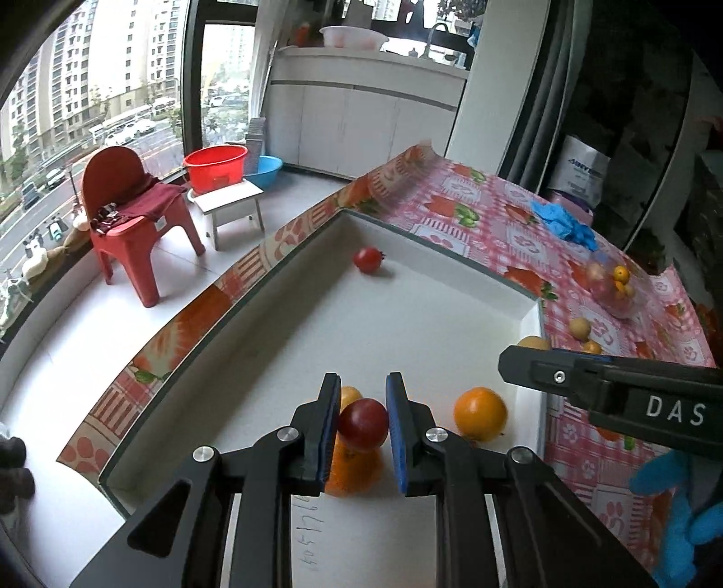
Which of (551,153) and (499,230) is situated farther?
(551,153)

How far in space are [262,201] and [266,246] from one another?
135.0 cm

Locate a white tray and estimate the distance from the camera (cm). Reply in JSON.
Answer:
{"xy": [290, 343], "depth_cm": 18.8}

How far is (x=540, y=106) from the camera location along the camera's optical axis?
0.802m

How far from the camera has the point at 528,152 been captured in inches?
38.33

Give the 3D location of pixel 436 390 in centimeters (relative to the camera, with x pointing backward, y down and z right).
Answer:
(-18.3, 5.6, 5.0)

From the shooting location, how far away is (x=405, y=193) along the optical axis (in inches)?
15.61

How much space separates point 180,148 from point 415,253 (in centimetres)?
170.4

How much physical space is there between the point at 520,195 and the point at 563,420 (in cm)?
53.6

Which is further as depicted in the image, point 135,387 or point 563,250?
point 563,250

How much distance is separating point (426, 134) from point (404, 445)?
4.926 ft

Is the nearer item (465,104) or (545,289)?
(545,289)

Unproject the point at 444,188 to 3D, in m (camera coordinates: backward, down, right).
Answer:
(-0.450, -0.215, 0.142)

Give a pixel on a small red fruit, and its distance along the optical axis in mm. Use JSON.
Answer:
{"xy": [369, 259], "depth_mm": 240}

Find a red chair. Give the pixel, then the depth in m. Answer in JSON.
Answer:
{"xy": [139, 255], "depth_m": 0.700}

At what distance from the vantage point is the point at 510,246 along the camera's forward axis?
350 mm

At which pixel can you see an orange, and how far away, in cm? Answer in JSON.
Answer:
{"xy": [356, 471], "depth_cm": 11.2}

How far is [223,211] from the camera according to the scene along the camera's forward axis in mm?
1024

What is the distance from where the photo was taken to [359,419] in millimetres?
100

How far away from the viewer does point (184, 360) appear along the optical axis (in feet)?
0.426

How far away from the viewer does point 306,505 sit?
0.393 ft

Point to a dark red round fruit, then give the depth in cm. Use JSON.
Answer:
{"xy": [364, 425], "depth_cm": 9.9}
